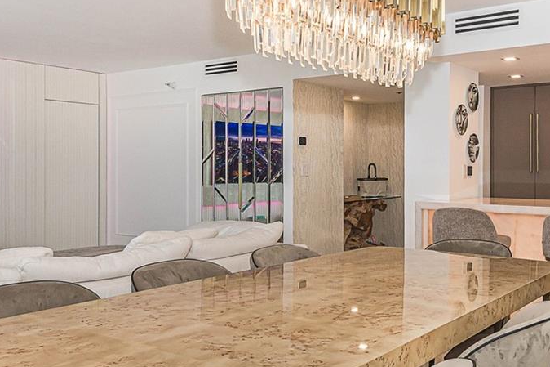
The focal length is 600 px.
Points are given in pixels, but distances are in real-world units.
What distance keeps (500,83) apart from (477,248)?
3695 mm

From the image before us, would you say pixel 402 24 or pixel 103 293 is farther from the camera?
pixel 103 293

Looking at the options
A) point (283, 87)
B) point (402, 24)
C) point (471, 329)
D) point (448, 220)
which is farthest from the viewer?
point (283, 87)

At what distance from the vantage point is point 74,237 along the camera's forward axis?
25.3ft

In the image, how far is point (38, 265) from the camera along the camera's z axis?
9.54ft

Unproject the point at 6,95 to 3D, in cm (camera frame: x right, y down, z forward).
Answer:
(-300, -100, 700)

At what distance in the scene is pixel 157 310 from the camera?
77.2 inches

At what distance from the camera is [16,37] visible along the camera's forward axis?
5.83m

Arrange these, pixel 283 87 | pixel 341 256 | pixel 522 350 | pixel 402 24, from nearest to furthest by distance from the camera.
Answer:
pixel 522 350 < pixel 402 24 < pixel 341 256 < pixel 283 87

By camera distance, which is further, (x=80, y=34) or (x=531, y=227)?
(x=80, y=34)

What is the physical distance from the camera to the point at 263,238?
4492 millimetres

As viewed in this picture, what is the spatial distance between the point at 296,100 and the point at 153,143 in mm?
2126

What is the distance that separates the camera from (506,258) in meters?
2.94

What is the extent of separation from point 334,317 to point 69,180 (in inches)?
252

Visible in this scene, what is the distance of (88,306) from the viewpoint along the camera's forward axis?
2.04 meters

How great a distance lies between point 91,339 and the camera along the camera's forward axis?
5.36 feet

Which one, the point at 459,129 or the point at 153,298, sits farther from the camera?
the point at 459,129

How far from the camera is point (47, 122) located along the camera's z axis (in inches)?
291

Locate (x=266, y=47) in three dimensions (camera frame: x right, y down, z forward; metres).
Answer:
(-0.03, -0.56, 2.50)

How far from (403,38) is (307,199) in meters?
4.11

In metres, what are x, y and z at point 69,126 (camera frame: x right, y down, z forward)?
(-2.50, -0.71, 7.63)

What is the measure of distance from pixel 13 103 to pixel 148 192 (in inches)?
71.9

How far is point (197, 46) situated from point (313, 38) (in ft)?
12.6
